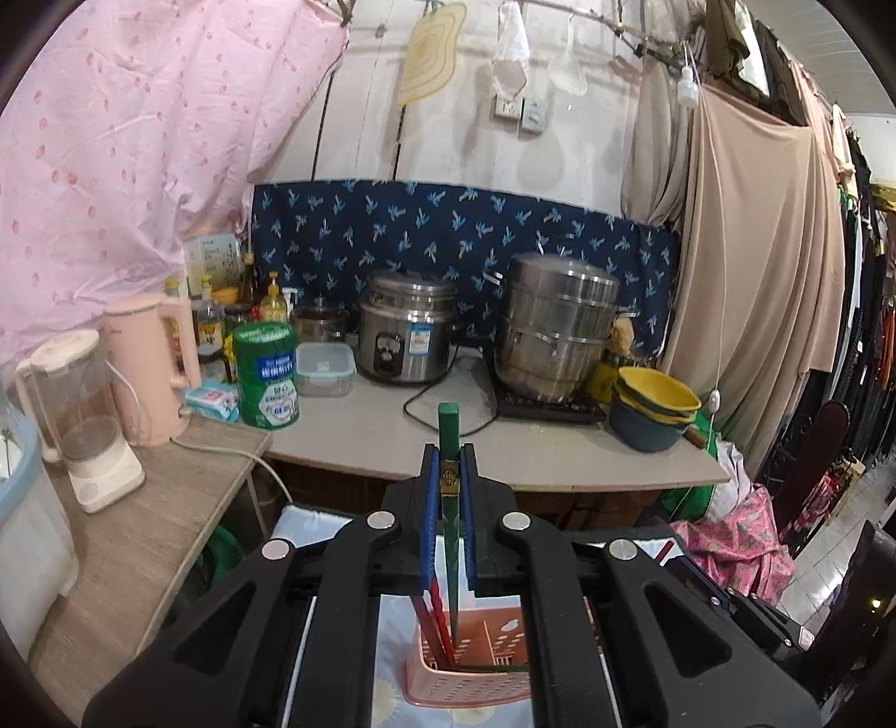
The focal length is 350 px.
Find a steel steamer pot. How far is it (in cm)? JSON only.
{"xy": [558, 325], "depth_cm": 71.1}
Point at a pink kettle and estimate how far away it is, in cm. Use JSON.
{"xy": [154, 364], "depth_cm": 40.3}
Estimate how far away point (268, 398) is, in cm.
57.0
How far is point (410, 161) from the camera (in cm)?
98.9
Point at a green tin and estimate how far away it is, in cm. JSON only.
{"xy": [266, 373], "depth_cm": 55.2}
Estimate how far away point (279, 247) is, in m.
0.999
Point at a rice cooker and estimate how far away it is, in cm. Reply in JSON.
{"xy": [406, 348], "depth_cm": 80.1}
